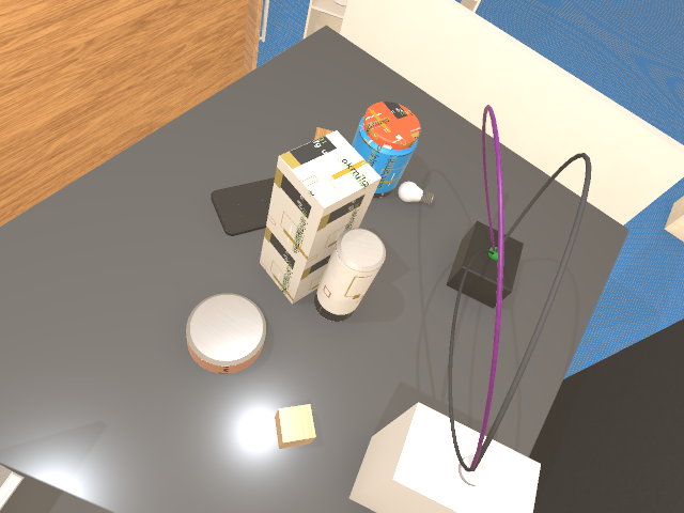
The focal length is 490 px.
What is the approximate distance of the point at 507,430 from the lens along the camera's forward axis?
1.916 ft

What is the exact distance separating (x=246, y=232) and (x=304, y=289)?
0.12 meters

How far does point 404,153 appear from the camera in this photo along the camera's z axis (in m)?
0.64

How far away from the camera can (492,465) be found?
1.336 feet

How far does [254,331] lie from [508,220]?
438mm

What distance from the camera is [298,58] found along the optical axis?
2.771 feet

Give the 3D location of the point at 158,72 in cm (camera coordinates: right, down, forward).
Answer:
(-34.0, -34.2, 91.6)

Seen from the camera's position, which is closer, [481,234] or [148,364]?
[148,364]

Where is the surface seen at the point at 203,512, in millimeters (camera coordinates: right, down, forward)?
(-132, 244, 470)

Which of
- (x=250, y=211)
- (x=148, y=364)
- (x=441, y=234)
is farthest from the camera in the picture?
(x=441, y=234)

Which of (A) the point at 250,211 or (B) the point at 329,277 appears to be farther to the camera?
(A) the point at 250,211

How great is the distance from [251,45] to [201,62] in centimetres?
46.4

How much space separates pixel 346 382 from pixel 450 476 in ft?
0.64

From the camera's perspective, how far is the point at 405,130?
2.097ft

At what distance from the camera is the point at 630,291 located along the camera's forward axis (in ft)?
6.30

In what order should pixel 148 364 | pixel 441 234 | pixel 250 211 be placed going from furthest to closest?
pixel 441 234, pixel 250 211, pixel 148 364

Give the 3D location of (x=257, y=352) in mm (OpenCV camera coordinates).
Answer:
(-91, 103, 531)

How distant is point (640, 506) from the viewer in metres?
0.65

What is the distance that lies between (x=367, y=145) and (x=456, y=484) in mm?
414

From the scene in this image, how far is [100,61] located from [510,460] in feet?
2.66

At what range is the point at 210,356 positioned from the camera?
513mm

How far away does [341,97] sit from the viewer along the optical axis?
81.8cm

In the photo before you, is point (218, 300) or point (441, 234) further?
point (441, 234)
